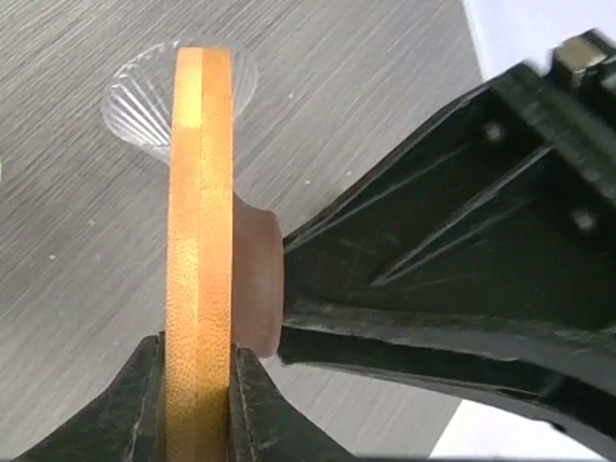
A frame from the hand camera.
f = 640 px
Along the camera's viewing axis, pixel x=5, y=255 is 14.0 inches out.
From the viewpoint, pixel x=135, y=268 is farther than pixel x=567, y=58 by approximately 10.8 inches.
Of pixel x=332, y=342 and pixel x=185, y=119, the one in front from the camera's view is pixel x=185, y=119.
